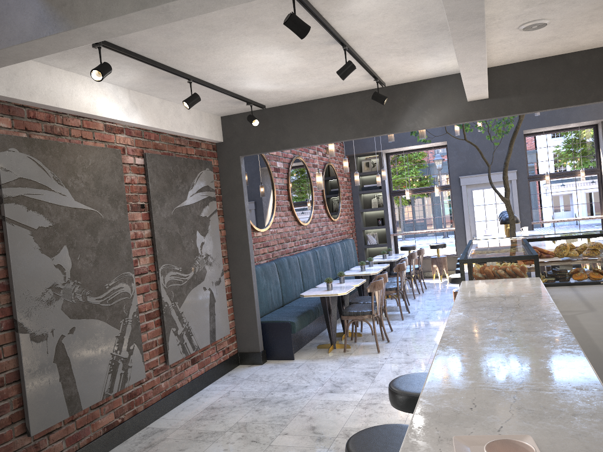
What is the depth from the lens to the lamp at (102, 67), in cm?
341.1
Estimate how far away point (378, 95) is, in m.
5.048
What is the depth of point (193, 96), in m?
4.402
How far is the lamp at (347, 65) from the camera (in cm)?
397.6
